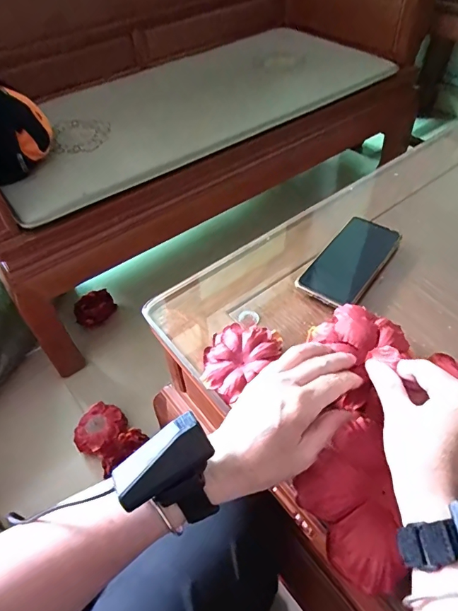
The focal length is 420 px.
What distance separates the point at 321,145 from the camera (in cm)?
115.4

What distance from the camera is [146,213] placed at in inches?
36.01

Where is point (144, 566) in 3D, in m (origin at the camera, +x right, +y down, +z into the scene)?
(-0.083, 0.257, 0.411)

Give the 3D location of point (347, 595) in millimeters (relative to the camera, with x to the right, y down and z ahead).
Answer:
(133, 324, 468)

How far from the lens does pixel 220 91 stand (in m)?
1.377

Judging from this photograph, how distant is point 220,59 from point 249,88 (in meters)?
0.127

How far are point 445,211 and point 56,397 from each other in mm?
949

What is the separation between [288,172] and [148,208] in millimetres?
439

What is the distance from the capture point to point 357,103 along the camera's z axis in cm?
113.7

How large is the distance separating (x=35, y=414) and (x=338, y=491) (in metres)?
0.905

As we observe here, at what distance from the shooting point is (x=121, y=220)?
2.907 ft

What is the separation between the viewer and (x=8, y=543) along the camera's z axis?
29.3cm

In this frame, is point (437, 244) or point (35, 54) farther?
point (35, 54)

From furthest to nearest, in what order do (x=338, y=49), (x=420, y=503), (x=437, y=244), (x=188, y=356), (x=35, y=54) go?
(x=338, y=49)
(x=35, y=54)
(x=437, y=244)
(x=188, y=356)
(x=420, y=503)

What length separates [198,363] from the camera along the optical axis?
18.09 inches

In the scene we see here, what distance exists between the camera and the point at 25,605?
0.280 metres

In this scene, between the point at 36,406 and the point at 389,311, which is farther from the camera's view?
the point at 36,406

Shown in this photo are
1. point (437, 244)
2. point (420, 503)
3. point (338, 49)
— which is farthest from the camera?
point (338, 49)

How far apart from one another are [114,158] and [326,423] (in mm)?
899

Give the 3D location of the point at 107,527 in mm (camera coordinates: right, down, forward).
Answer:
(-86, 157, 294)

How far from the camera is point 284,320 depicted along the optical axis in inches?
19.16

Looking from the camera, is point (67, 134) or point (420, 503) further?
point (67, 134)

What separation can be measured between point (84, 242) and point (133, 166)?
0.364m
